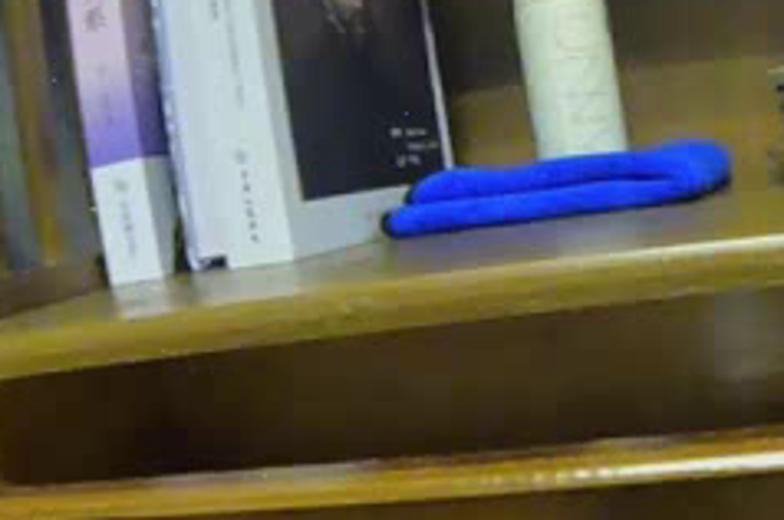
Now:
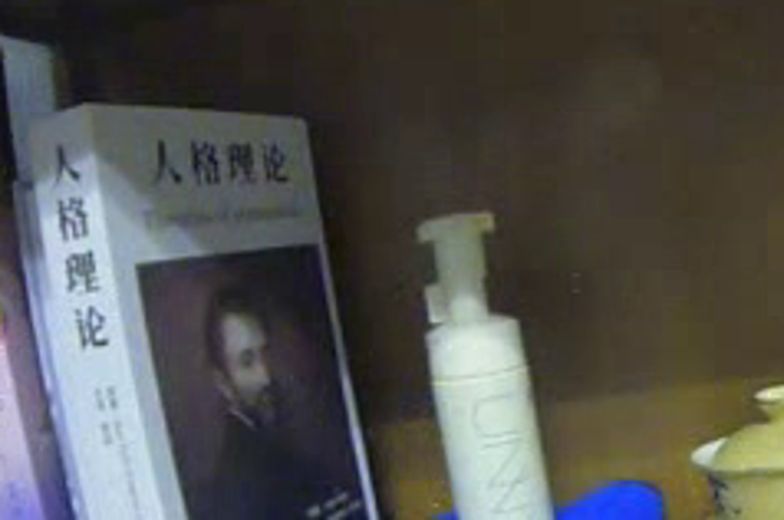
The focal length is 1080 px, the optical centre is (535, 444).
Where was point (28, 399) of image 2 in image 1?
[132, 17]
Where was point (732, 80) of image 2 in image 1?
out of view
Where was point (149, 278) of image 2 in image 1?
out of view
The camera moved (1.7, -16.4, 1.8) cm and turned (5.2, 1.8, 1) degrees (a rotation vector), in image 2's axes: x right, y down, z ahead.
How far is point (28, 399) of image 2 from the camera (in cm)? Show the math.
Match in image 1: (132, 17)
Lens distortion: too large to triangulate
Depth ≈ 45.4 cm
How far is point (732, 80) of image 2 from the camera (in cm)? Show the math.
Match in image 1: out of view, so can't triangulate
Depth ≈ 54.7 cm
